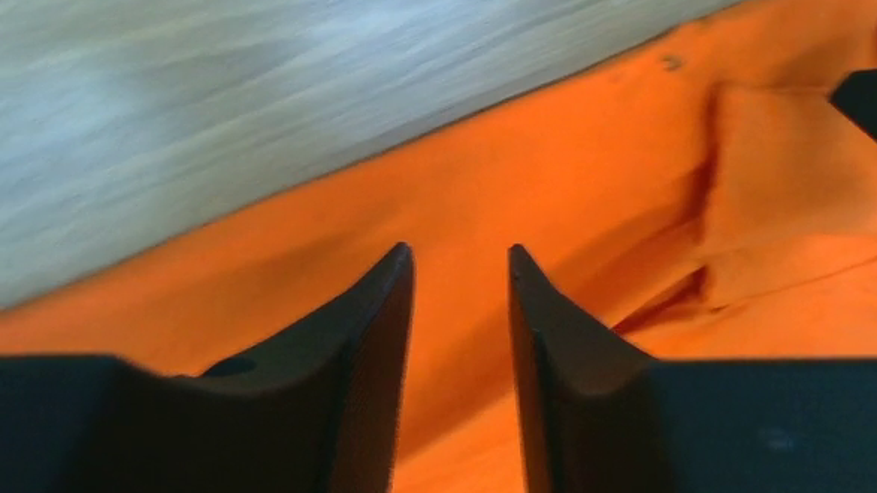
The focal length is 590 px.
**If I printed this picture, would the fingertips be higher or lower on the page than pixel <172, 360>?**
higher

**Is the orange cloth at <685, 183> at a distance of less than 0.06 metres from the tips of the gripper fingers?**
no

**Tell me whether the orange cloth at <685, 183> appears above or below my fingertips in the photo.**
above

